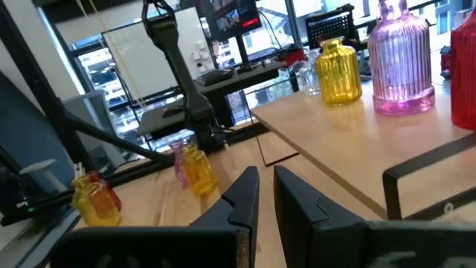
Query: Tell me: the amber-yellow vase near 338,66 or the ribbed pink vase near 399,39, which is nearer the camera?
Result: The ribbed pink vase
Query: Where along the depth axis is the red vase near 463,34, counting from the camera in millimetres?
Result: Approx. 196 millimeters
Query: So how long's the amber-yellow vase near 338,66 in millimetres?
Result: Approx. 100 millimeters
